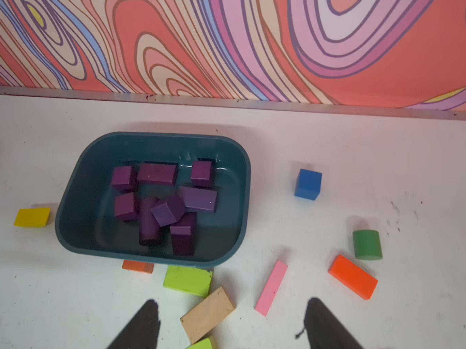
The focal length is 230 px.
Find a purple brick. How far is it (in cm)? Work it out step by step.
Location: (159, 174)
Edges: (138, 172), (176, 175)
Apparent span = sqrt((176 - 138)^2 + (175 - 172)^2) = 38 px
Real span ≈ 6.4 cm
Distance = focal length * real span / apparent span = 230 * 6.4 / 38 = 38.7 cm
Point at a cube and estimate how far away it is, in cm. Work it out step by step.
Location: (309, 178)
Edges: (305, 198), (311, 171)
Apparent span = sqrt((311 - 305)^2 + (198 - 171)^2) = 28 px
Real span ≈ 3.7 cm
Distance = focal length * real span / apparent span = 230 * 3.7 / 28 = 30.4 cm
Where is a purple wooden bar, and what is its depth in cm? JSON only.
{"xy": [150, 229], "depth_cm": 31.6}
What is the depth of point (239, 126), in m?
0.409
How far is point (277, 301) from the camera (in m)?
0.292
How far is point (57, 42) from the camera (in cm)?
41.5
